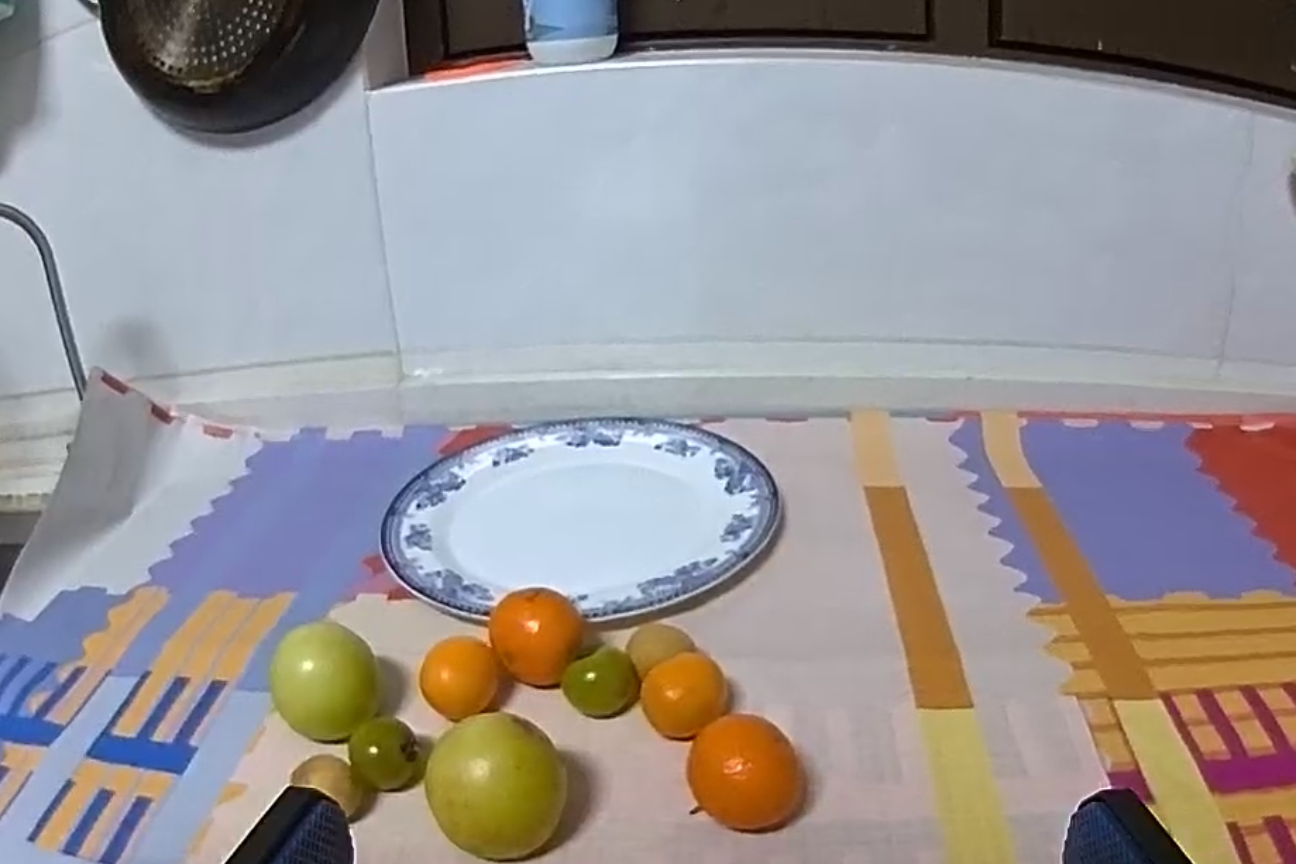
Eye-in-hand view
1. Is the large green round fruit at (495, 782) on the right-hand or left-hand side of the large round orange at (746, 775) in this picture?
left
2. Relative to the plate at (628, 515), how far left/right, up/down and forward/back is the large green round fruit at (495, 782), using the camera's directions?
left: 2.4 cm / down: 9.1 cm / back: 21.9 cm
3. depth check: moving the large round orange at (746, 775) to the plate at (628, 515), does it go closer to the camera or farther from it?
farther
4. On screen, must the large round orange at (746, 775) move down or up to reach the plate at (628, 515)?
up
5. Is the measured width of the large round orange at (746, 775) below 1.9 cm? (Y/N)
N
